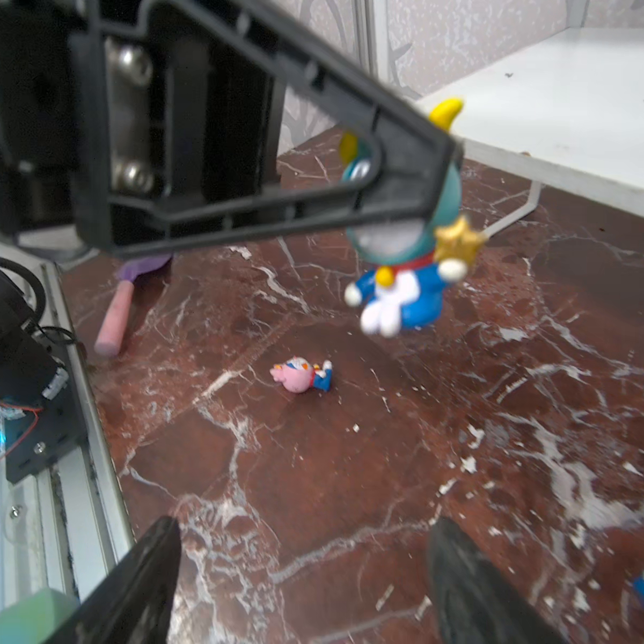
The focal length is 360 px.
(1) Someone behind the camera has a finger on the teal yellow-horned plastic figurine located at [425, 253]. Should I tell them to slide it left or right to reach the pink figurine located at [299, 377]?
A) left B) right
Solution: A
(2) If I tell you to grab whichever is farther right in the image, which do you take, the pink figurine located at [299, 377] or the teal yellow-horned plastic figurine located at [425, 253]?
A) the teal yellow-horned plastic figurine B) the pink figurine
Solution: A
(3) If the items were listed from top to bottom as they appear in the image, would the pink figurine located at [299, 377] come before the teal yellow-horned plastic figurine located at [425, 253]?
A) no B) yes
Solution: A
